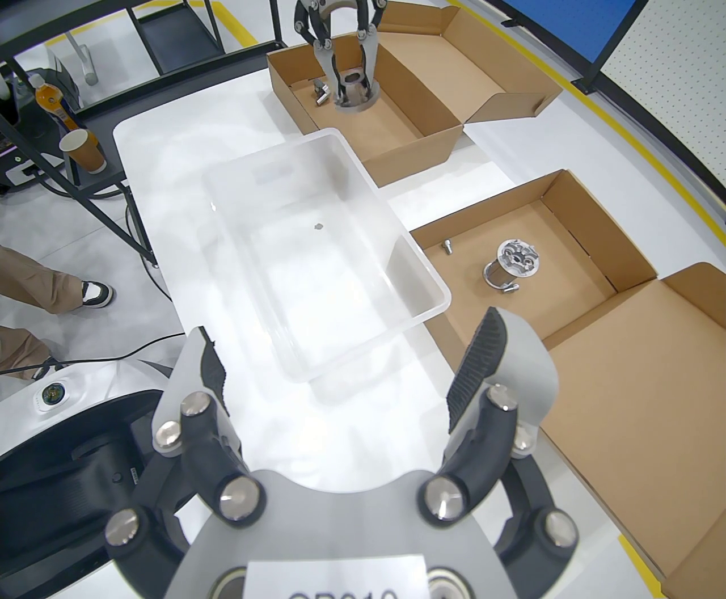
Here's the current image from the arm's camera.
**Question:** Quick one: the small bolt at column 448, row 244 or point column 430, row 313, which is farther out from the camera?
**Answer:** the small bolt at column 448, row 244

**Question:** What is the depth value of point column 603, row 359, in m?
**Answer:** around 0.295 meters

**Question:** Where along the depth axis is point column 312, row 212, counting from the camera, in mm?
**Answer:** around 432 millimeters

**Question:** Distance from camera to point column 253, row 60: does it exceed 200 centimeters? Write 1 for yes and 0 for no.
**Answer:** 0

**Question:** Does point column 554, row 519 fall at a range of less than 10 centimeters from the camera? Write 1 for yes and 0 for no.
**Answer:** 1

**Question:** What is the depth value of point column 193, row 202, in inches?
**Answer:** around 16.9 inches

